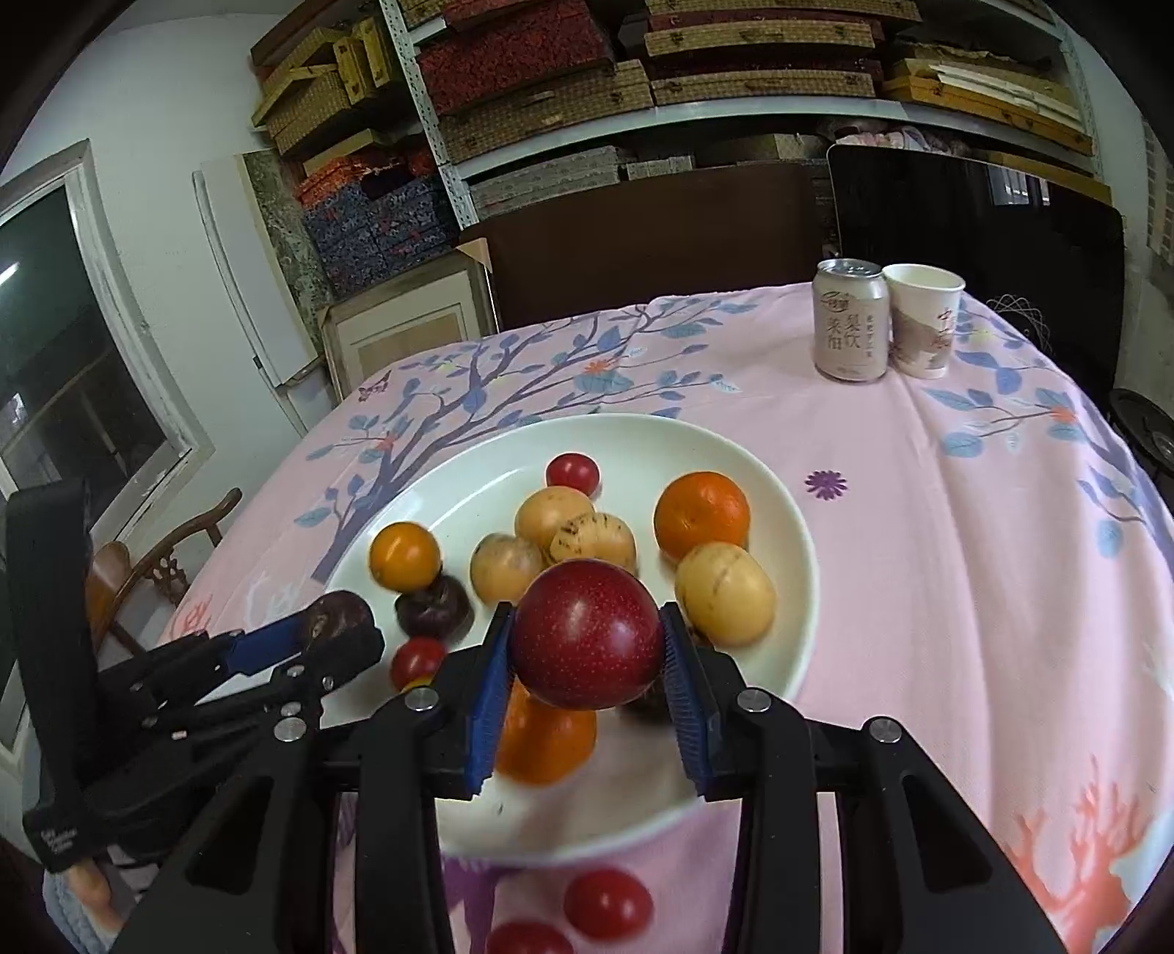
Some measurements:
Measured from the camera, the red plum is 10 centimetres away.
Measured from the camera, the paper cup is 26 centimetres away.
Measured from the camera, the pink tablecloth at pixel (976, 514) is 18 centimetres away.
Measured from the camera, the drink can is 28 centimetres away.
The real-world distance between the drink can at pixel (850, 321) and the pink tablecloth is approximately 17 centimetres.
Measured across, the red plum comes to 4 centimetres.
